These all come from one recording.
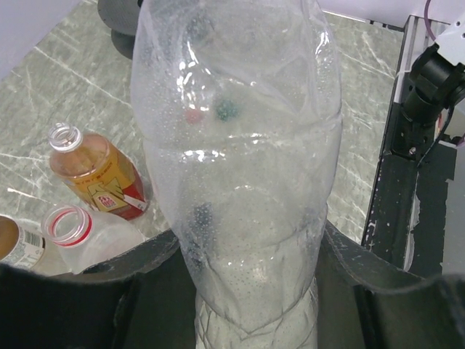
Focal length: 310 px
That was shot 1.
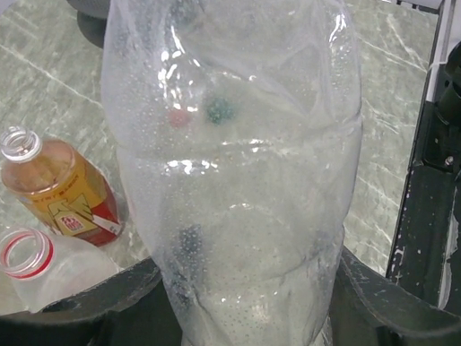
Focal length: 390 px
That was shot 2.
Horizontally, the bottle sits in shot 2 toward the left.
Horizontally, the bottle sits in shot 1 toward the left.
